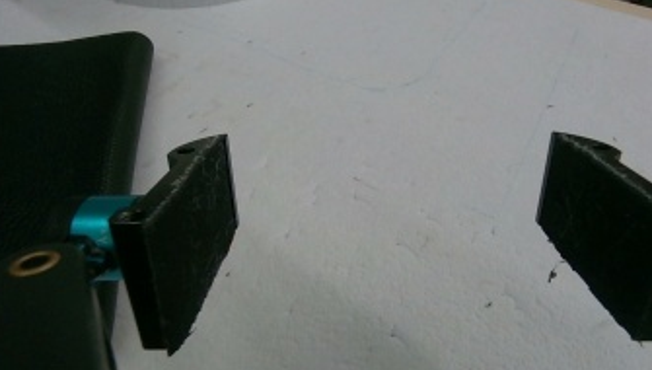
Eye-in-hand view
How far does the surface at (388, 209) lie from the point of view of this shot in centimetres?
Roughly 18.7 centimetres from the viewpoint.
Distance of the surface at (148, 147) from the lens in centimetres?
I'd say 21.4 centimetres.
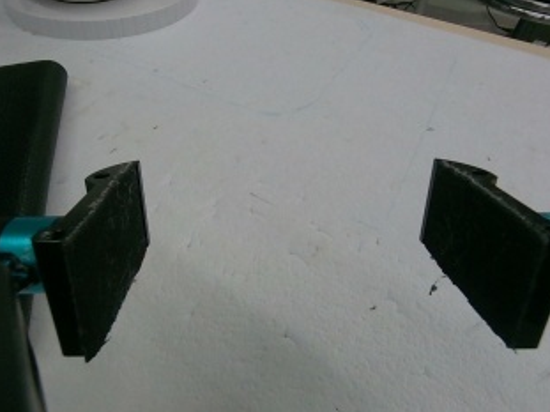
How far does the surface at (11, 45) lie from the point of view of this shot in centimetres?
Roughly 27.9 centimetres from the viewpoint.
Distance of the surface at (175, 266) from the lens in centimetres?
I'd say 16.5 centimetres.
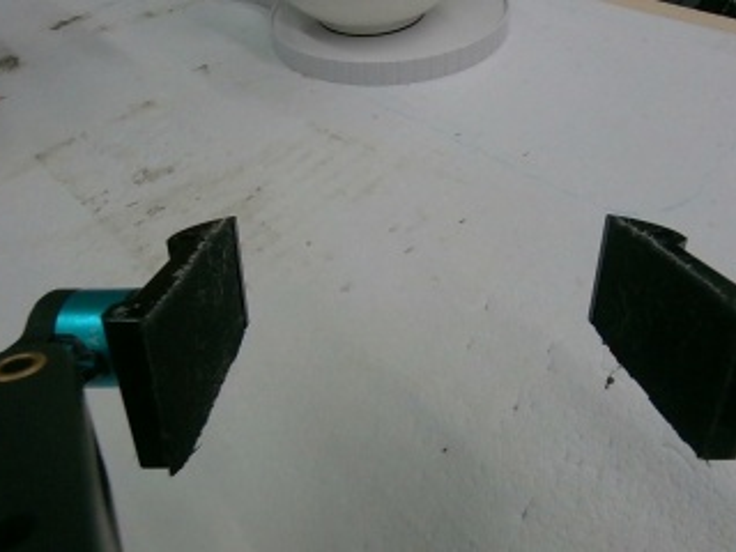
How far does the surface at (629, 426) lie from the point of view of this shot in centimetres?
Roughly 15.8 centimetres from the viewpoint.
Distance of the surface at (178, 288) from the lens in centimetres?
I'd say 8.4 centimetres.
